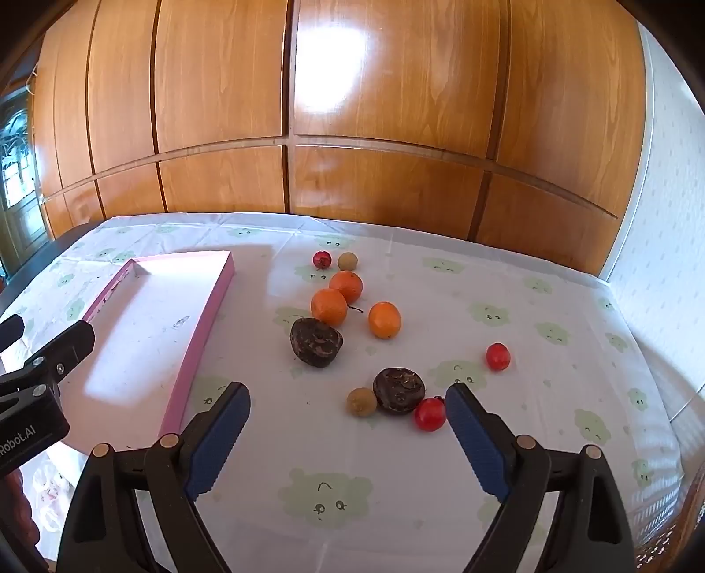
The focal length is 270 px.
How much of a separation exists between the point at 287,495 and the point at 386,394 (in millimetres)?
111

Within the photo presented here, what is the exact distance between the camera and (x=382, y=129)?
1.327 ft

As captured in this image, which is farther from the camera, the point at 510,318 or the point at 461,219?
the point at 461,219

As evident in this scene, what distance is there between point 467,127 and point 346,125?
218 mm

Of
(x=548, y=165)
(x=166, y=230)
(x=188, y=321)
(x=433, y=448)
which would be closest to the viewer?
(x=433, y=448)

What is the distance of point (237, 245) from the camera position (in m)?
0.417

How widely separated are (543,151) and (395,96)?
0.956 ft

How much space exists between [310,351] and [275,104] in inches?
18.38

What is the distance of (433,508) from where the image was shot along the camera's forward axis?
0.497ft

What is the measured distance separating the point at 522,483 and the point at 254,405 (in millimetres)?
211

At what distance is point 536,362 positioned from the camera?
0.264 metres

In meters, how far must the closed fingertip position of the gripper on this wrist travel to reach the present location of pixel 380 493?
0.107

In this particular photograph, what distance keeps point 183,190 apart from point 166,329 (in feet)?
1.543

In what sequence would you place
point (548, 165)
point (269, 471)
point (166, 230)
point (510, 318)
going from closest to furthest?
point (269, 471)
point (510, 318)
point (548, 165)
point (166, 230)

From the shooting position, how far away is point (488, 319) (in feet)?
1.038

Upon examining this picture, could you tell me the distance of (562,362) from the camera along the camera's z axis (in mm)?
263

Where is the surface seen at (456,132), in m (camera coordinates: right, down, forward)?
(0.193, -0.309, 0.377)

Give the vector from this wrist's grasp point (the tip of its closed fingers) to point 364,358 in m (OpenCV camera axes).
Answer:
(0.016, 0.013, 0.134)

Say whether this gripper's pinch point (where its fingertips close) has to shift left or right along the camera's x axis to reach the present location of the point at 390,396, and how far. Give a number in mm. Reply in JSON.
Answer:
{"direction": "right", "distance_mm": 34}

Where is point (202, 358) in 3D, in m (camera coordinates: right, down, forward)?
(-0.146, 0.051, 0.244)

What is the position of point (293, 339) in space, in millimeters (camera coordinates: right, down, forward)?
(-49, 29, 242)

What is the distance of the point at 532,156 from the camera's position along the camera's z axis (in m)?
0.358

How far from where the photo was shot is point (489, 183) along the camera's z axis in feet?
1.380

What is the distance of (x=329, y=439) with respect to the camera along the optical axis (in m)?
0.196

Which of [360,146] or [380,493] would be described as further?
[360,146]

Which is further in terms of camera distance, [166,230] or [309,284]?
[166,230]

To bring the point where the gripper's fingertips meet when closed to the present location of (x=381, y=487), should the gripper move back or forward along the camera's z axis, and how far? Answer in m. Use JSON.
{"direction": "forward", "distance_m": 0.037}
